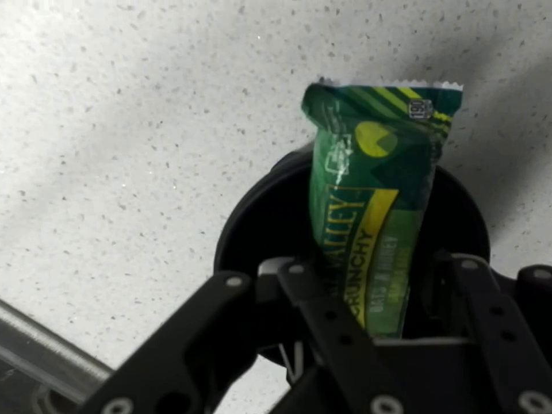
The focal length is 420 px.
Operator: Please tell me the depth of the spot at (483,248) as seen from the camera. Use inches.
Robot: Somewhere near 7.1 in.
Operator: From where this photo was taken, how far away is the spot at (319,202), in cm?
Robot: The spot at (319,202) sits about 14.3 cm away.
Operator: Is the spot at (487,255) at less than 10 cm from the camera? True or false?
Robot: False
